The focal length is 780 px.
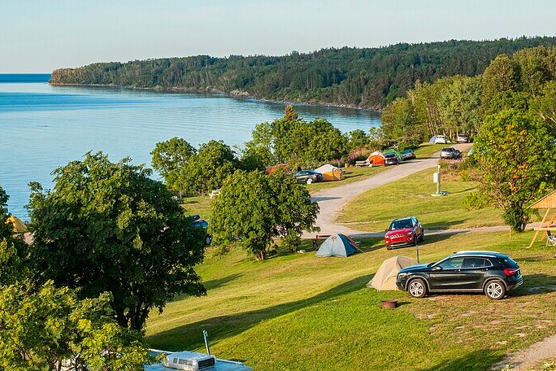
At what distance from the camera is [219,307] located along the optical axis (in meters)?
32.3

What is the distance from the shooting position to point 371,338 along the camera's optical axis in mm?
21898

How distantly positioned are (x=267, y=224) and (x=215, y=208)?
3.90 m

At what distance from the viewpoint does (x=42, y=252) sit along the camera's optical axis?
2485 cm

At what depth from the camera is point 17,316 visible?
1327cm

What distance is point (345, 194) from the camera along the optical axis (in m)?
69.8

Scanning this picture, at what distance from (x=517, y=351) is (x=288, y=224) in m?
27.6

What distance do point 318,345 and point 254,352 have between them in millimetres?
1950

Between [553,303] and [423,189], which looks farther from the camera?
[423,189]

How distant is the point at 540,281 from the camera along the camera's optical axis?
84.8 ft

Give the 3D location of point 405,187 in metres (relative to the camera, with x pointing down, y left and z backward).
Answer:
(0.19, -10.94, -66.88)

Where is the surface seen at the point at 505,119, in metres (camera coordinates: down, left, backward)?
(-3.18, -10.93, -37.53)

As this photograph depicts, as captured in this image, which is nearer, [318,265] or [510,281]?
[510,281]

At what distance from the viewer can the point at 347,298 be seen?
27029 millimetres

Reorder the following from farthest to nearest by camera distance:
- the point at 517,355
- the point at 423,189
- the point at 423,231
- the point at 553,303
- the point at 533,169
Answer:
the point at 423,189
the point at 423,231
the point at 533,169
the point at 553,303
the point at 517,355

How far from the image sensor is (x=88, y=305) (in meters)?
13.7

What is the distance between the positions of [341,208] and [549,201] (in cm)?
2912

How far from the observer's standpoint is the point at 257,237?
1795 inches

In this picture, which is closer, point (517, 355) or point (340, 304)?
point (517, 355)

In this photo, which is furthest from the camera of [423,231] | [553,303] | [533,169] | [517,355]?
[423,231]

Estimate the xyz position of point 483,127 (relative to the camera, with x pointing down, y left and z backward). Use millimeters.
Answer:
(-2835, -10034, -38112)

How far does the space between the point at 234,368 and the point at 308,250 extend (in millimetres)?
32119

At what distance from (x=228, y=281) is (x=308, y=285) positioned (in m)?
8.98
